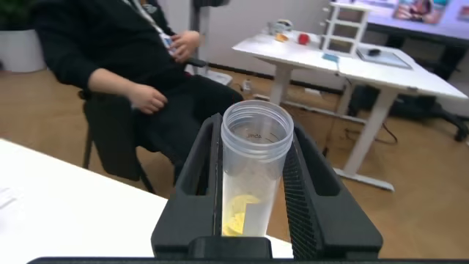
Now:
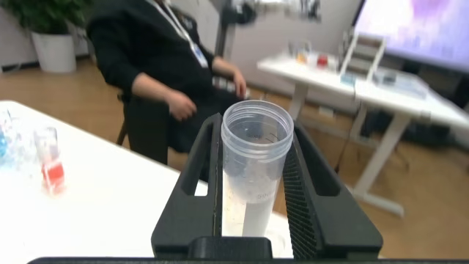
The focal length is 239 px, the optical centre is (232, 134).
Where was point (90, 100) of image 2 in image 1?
[62, 100]
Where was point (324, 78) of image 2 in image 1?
[306, 57]
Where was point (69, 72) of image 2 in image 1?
[36, 71]
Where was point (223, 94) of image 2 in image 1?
[198, 83]
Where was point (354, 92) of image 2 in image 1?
[338, 71]
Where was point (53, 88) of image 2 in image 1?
[19, 89]
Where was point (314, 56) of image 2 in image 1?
[294, 35]
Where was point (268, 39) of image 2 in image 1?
[247, 20]
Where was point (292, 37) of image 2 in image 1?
[272, 16]
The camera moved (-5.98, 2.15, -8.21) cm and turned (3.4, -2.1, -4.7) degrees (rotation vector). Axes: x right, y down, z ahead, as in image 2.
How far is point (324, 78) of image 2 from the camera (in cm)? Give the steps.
Match in image 1: (306, 57)
Lens distortion: small
Without the rotation = (306, 57) rotated by (-3.4, 2.1, 4.7) degrees = (320, 78)
Shift in x = 320 - 324 = -4 px, too small to triangulate
Depth by eye ~ 148.5 cm
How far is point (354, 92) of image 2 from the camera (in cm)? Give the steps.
Match in image 1: (338, 71)
Lens distortion: small
Without the rotation = (338, 71) rotated by (-3.4, 2.1, 4.7) degrees = (352, 94)
Shift in x = 352 - 354 = -2 px, too small to triangulate
Depth by eye ~ 132.5 cm
